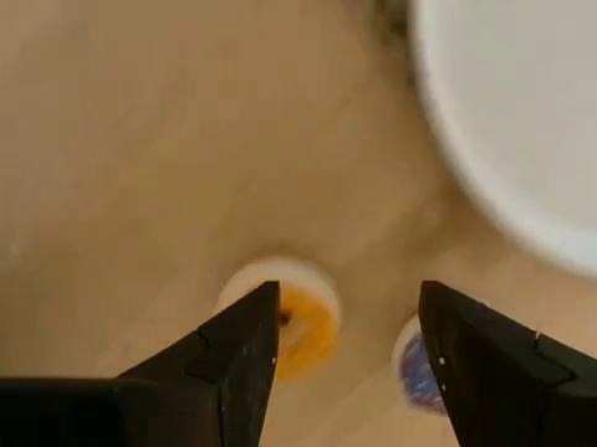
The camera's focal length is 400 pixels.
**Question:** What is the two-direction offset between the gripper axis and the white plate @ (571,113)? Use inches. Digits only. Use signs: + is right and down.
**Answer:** [4, -2]

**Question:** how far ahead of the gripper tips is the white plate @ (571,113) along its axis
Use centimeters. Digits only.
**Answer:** 6

